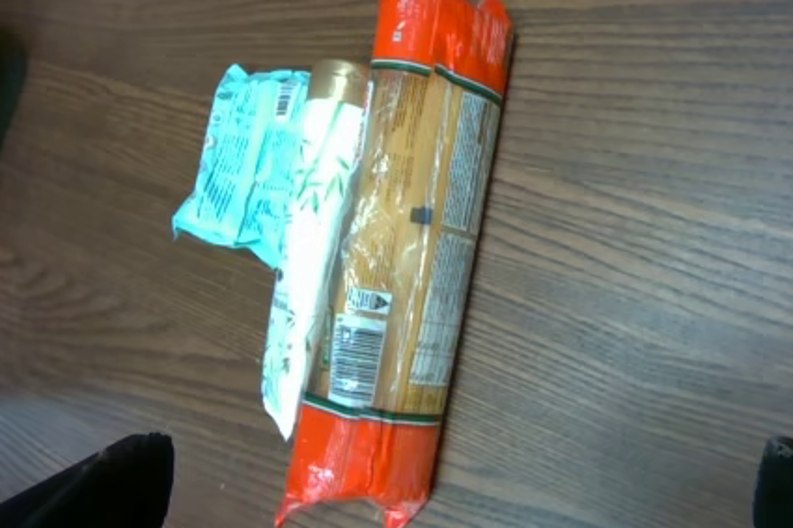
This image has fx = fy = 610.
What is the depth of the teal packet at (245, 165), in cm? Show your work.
Physical size ≈ 11.8 cm
Edge pixels: (225, 246), (268, 74)
Size in pixels = √((268 − 225)² + (246 − 74)²) = 177 px
Distance = focal length × physical size / size in pixels = 610 × 11.8 / 177 = 40.7 cm
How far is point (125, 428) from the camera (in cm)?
42.8
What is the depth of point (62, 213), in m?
0.489
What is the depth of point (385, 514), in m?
0.344
